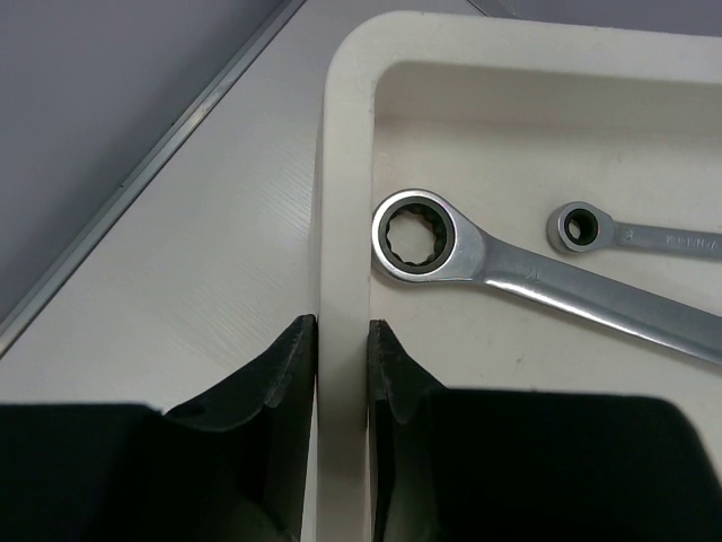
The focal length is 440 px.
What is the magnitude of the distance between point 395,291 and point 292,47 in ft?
1.104

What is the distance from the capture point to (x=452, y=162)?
0.500 ft

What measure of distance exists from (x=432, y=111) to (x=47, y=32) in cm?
23.9

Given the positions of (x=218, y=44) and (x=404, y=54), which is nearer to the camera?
(x=404, y=54)

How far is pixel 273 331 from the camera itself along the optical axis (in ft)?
1.249

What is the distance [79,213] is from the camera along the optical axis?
0.373 metres

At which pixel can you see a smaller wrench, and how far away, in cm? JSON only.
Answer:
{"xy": [643, 235], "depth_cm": 15.5}

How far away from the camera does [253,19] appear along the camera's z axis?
0.400m

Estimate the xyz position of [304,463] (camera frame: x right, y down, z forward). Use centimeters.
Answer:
(-1.3, 4.5, 10.6)

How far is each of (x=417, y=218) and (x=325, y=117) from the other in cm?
4.7

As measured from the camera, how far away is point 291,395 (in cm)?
8.6

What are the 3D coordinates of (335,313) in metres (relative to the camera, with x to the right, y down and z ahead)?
(-0.006, 0.010, 0.123)

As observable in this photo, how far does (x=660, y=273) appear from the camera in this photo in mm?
158

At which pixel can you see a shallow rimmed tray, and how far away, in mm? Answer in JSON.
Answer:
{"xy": [344, 171], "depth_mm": 122}

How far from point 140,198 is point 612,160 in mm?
353

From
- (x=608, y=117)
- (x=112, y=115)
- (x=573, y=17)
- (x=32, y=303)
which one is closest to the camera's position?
(x=608, y=117)

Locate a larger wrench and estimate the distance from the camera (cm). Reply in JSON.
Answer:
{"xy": [542, 282], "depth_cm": 14.8}

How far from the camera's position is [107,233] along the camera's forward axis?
37.0 cm

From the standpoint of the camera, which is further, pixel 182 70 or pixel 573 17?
pixel 573 17

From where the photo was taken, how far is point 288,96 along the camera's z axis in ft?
1.298
